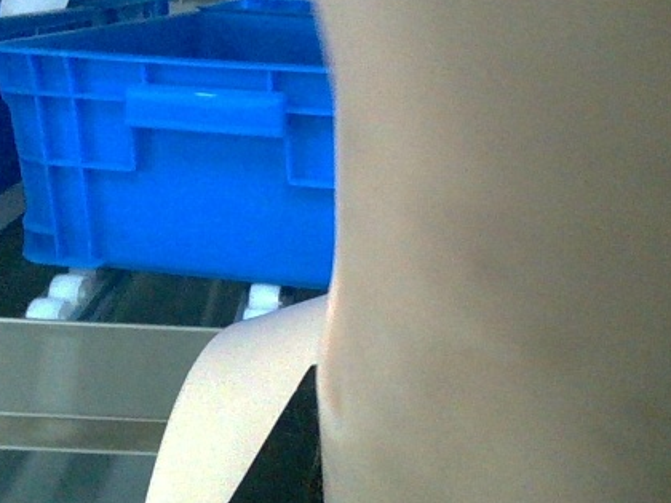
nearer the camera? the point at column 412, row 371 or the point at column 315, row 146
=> The point at column 412, row 371.
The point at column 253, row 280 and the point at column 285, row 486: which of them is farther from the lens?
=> The point at column 253, row 280.
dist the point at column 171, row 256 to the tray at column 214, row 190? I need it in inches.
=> Approximately 2.6 inches.
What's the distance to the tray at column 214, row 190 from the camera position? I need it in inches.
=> Approximately 16.9 inches.
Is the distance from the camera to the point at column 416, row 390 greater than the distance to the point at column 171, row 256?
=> Nope.
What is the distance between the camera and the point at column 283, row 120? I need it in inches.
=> Approximately 15.1 inches.
